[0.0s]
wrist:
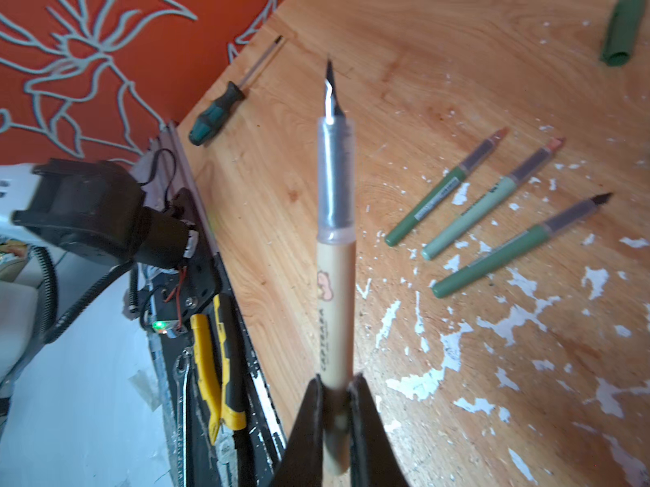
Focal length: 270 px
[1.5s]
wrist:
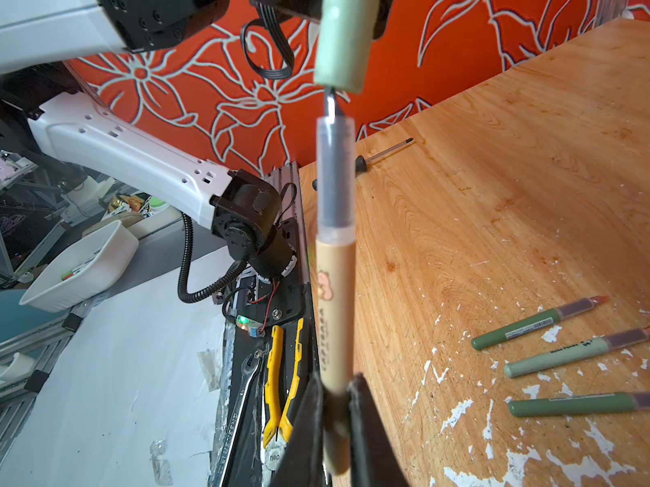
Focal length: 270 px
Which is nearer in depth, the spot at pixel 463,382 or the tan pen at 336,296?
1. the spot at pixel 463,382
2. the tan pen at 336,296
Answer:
2
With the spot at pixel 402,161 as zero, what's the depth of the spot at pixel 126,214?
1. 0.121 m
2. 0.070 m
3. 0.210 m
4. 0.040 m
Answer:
3
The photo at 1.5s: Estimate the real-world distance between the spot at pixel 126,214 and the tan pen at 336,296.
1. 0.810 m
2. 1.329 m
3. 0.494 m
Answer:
1
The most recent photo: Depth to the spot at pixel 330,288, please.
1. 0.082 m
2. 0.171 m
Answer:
1
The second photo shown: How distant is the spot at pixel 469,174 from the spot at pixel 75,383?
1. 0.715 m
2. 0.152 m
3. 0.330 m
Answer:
1
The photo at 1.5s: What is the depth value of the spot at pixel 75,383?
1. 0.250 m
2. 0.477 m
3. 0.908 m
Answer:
2
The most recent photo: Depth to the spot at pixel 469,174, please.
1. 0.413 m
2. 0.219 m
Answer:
1
